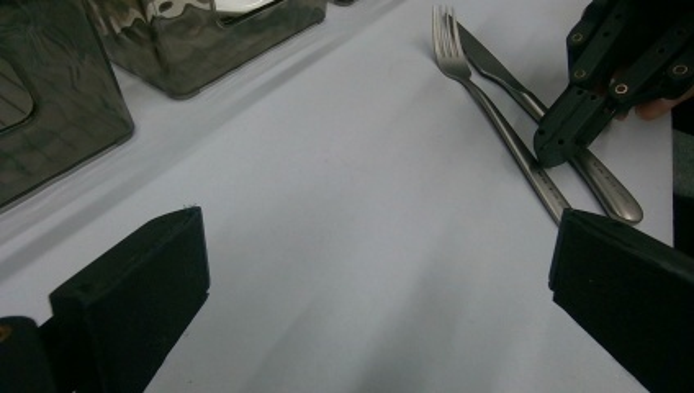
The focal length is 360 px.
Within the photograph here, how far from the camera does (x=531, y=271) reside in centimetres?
15.9

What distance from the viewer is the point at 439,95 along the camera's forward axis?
0.236 metres

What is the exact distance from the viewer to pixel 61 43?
13.5 cm

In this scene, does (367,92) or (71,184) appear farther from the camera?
(367,92)

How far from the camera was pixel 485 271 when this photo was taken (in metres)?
0.156

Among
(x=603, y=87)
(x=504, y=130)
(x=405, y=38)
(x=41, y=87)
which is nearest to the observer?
(x=41, y=87)

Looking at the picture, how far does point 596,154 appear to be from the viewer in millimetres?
215

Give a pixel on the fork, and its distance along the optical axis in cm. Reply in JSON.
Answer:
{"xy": [491, 115], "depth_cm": 22.4}

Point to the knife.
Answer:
[540, 115]

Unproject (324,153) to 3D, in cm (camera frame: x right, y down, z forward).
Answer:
(-1.1, -2.3, 19.1)

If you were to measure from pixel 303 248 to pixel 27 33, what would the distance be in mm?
127

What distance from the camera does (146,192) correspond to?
163mm

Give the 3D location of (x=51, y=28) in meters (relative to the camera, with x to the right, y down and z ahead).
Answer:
(-0.108, -0.062, 0.130)

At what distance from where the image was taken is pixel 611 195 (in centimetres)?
18.4

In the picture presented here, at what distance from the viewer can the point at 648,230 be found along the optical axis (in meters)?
0.181

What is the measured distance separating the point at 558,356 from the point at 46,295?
19.5cm

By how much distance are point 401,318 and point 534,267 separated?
6.9cm

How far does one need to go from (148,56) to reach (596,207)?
252mm

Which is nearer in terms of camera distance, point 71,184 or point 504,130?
point 71,184
